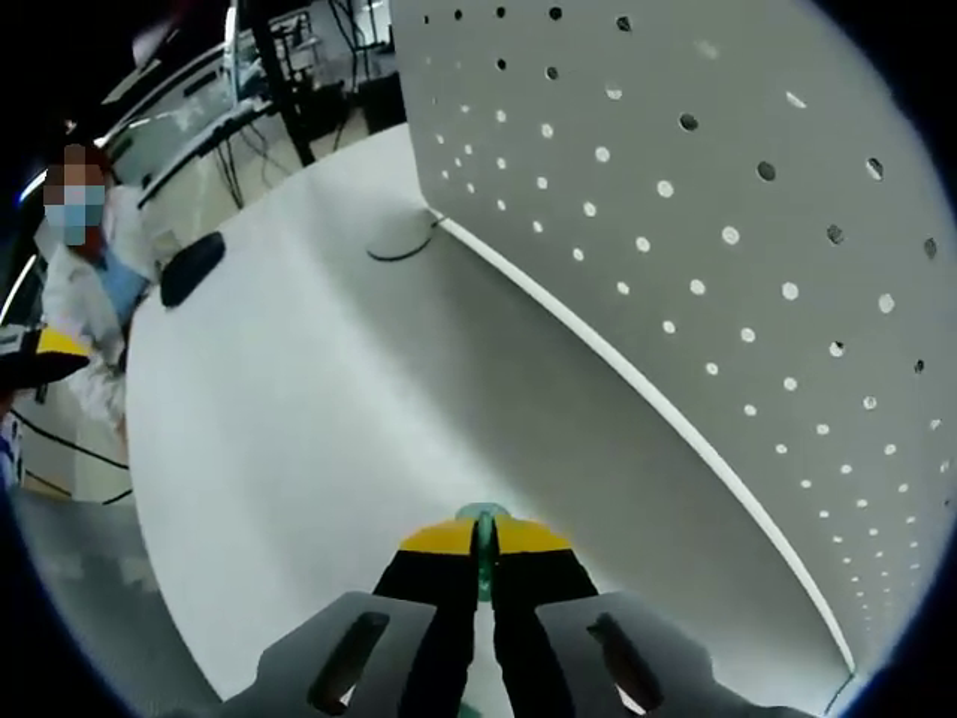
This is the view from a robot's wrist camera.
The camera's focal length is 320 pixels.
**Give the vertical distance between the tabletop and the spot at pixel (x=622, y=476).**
It's 0.0 inches up.

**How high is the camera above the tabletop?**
The camera is at 5.8 inches.

